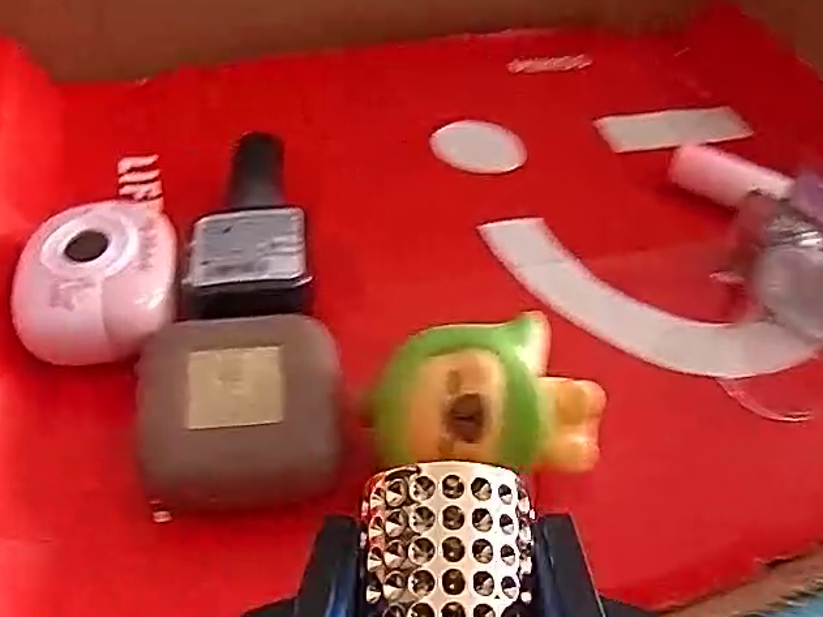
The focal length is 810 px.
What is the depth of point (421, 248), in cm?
24.5
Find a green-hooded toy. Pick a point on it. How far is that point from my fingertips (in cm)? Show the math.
Where the fingertips would meet: pixel (439, 546), depth: about 13.1 cm
Green-hooded toy: pixel (459, 394), depth: about 16.7 cm
Forward = object depth - fingertip depth = 16.7 - 13.1 = 3.6 cm
Right of the fingertips: about 0.4 cm
Down from the fingertips: about -2.3 cm
Total distance = sqrt(forward^2 + right^2 + down^2) = sqrt(3.6^2 + 0.4^2 + (-2.3)^2) = 4.3 cm
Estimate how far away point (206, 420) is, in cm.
17.5
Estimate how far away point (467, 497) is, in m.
0.110
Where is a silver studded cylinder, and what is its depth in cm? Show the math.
Pixel: (445, 530)
Edge pixels: (363, 577), (531, 577)
Size in the image = 531 - 363 = 168 px
Real size: about 2.3 cm
Distance from the camera = focal length * real size / size in the image = 810 * 2.3 / 168 = 11.1 cm
